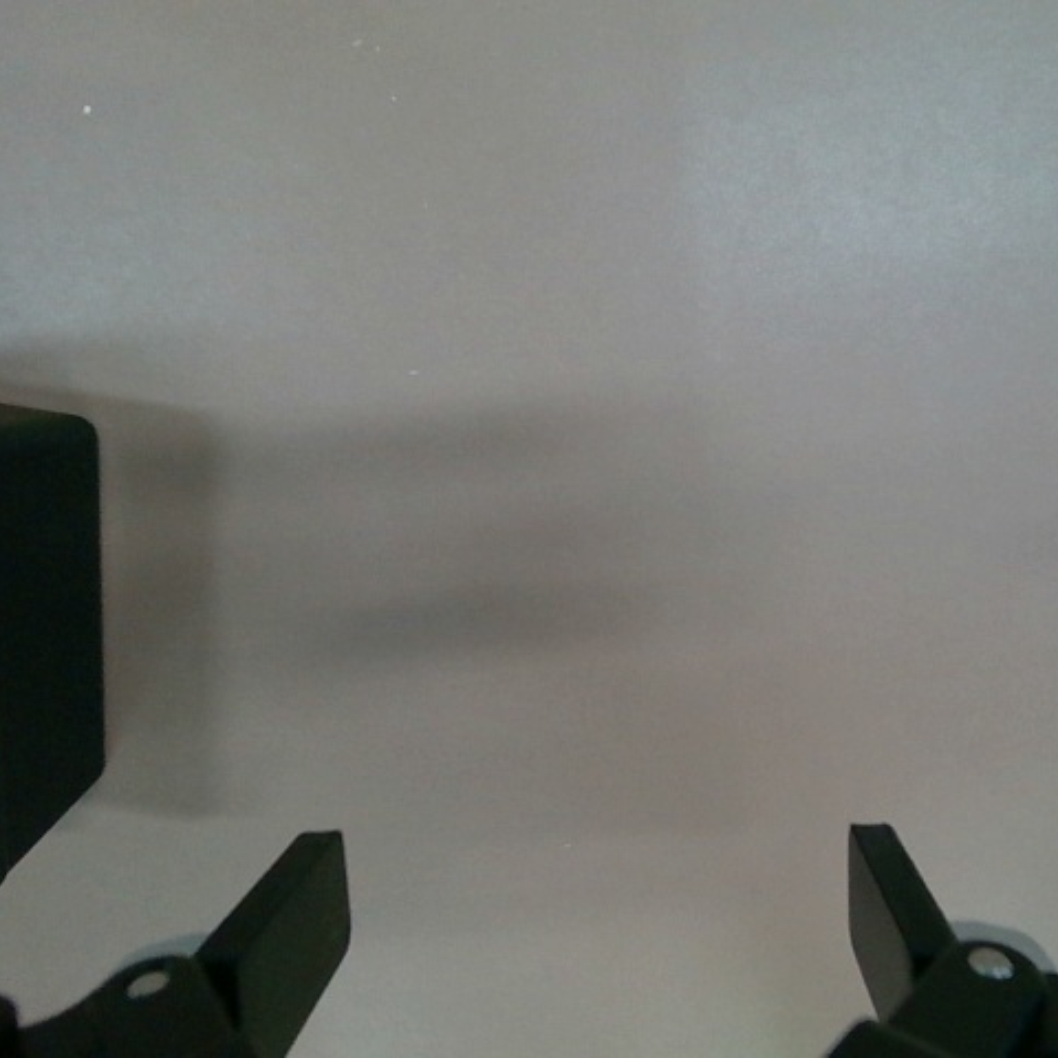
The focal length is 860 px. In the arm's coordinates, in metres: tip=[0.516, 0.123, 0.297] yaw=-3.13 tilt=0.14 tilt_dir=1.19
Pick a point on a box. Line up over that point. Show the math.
Box: pixel (23, 642)
Going straight down, the gripper lands at: (660, 501)
Gap right in the picture ≈ -0.311 m
Gap up in the picture ≈ -0.053 m
Picture right, in the arm's axes = (cos(yaw), sin(yaw)) = (cos(-3.13), sin(-3.13)) = (-1.000, -0.012)
Picture up, in the arm's axes = (-sin(yaw), cos(yaw)) = (0.012, -1.000)
Move = gap right × picture right + gap up × picture up = -0.311 × (-1.000, -0.012) + (-0.053) × (0.012, -1.000) = (0.310, 0.057) m
Target = tip + move = (0.516, 0.123) + (0.310, 0.057) = (0.826, 0.180) m
Distance to move = √(0.310² + 0.057²) = 0.315 m
Lined up before moving (within 0.02 m)? 0.315 ≥ 0.02, so no
